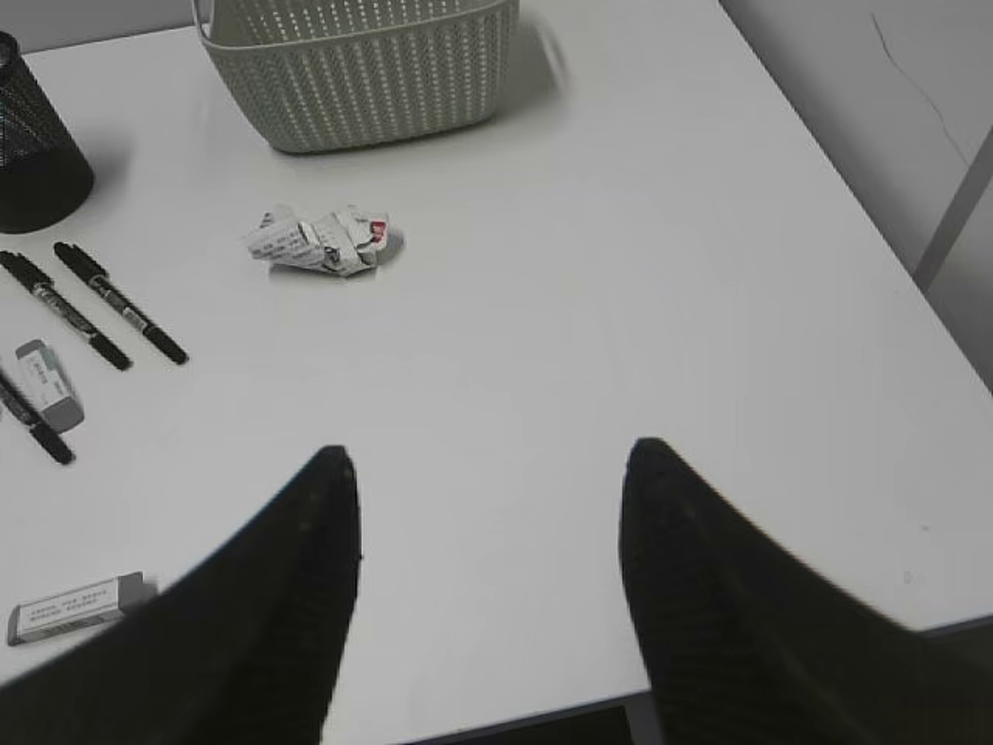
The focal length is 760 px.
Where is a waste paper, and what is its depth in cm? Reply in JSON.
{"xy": [321, 241], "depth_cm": 43.5}
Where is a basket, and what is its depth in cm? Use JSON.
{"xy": [356, 70], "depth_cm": 45.5}
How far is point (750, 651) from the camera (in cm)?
7.0
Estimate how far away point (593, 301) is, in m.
0.417
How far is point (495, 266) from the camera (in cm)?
43.8
